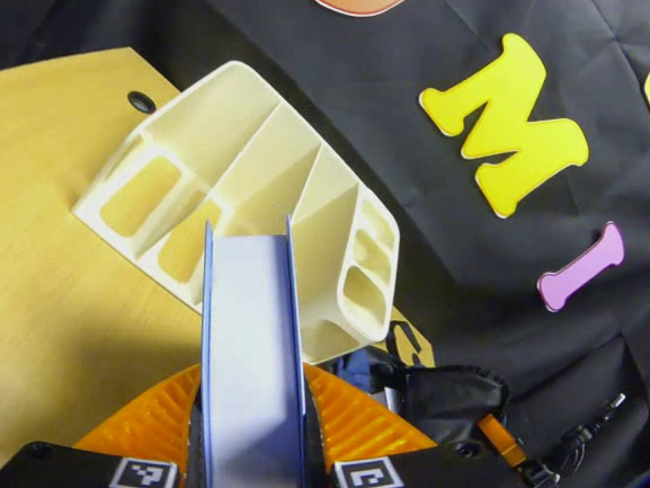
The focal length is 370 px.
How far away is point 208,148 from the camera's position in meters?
0.438

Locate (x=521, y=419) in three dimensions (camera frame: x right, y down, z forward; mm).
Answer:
(590, 570, 794)

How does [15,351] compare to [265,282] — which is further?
[15,351]

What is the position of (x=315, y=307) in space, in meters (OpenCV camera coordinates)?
(-0.008, 0.075, 0.366)

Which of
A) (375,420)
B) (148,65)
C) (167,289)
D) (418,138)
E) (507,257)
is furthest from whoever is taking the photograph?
(507,257)

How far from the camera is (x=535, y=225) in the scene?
0.751 m

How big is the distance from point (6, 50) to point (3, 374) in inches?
30.74

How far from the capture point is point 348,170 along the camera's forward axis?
1.605 feet

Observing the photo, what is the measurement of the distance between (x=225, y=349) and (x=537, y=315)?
0.940 meters

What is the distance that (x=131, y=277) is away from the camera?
0.305 meters

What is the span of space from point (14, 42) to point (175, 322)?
766 millimetres

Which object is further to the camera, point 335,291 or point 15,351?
point 335,291

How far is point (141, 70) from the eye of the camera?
507mm

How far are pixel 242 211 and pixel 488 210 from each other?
548 millimetres

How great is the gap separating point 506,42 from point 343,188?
510mm

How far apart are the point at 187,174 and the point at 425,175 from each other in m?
0.479

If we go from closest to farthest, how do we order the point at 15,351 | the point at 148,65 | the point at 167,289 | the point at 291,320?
the point at 291,320 → the point at 15,351 → the point at 167,289 → the point at 148,65

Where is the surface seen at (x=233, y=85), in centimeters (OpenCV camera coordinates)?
(-10.8, -22.5, 39.4)

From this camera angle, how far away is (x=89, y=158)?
323 millimetres

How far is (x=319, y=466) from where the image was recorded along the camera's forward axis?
78 millimetres

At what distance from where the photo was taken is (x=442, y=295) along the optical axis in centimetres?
87.9

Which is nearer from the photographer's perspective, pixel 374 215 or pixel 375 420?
pixel 375 420

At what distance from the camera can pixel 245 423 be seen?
10.4 cm
